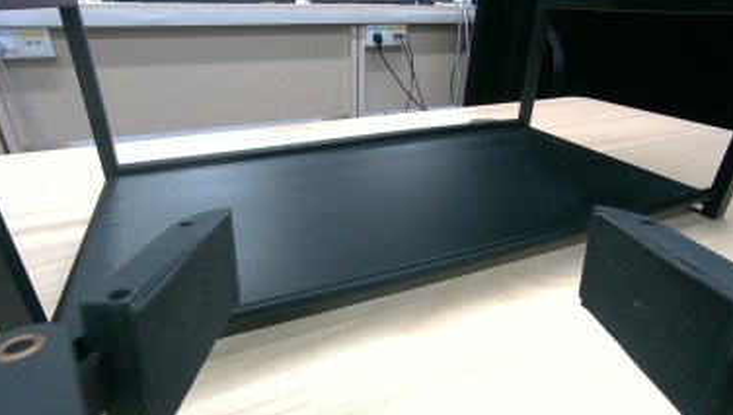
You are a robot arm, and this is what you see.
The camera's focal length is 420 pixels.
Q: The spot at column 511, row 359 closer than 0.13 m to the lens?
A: no
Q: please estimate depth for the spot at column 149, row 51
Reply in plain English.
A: Looks like 1.26 m.
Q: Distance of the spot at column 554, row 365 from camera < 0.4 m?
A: yes
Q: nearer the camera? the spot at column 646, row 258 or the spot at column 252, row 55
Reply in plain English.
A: The spot at column 646, row 258 is nearer the lens.
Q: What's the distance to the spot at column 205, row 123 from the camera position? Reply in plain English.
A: The camera is 1.40 m from the spot at column 205, row 123.
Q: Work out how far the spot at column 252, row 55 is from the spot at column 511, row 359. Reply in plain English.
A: I get 1.39 m.
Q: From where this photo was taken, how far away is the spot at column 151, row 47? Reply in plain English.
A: Estimated at 1.25 m.
